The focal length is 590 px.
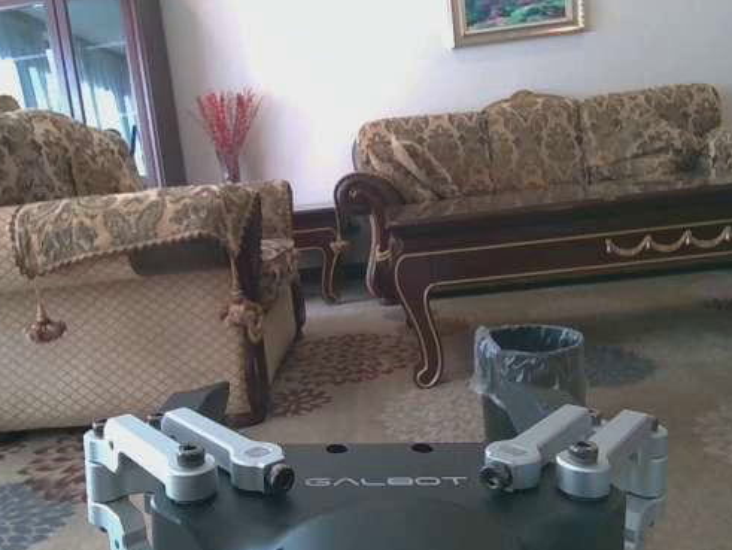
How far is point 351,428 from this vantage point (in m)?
1.561

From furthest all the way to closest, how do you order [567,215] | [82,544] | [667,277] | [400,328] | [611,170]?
[611,170] → [667,277] → [400,328] → [567,215] → [82,544]

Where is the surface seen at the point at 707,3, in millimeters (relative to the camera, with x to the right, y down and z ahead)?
(2036, -1623, 3545)

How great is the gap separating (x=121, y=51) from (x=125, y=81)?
0.555ft

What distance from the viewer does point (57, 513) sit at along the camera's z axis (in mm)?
1262

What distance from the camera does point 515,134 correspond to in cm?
340.8

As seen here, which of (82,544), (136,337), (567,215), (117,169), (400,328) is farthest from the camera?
(400,328)

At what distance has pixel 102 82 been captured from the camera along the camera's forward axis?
3327 mm

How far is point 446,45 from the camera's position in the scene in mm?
3616

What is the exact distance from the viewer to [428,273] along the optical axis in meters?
1.735

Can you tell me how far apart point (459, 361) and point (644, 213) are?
0.729 metres

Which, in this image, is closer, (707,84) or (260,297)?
(260,297)

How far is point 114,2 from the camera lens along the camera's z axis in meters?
3.233

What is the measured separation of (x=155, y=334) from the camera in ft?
5.137

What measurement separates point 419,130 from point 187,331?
7.347ft

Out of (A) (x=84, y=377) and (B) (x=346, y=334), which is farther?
(B) (x=346, y=334)

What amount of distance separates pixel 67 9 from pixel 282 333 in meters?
2.516

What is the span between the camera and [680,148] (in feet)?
10.453

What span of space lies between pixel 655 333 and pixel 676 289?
2.194 feet

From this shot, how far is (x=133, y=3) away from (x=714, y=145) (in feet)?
10.724

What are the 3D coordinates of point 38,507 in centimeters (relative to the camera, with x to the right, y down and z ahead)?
(-73.7, 52.3, 129.1)

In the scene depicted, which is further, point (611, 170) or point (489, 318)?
point (611, 170)

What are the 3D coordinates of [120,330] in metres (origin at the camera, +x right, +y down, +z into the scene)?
(-0.667, 0.150, 1.565)
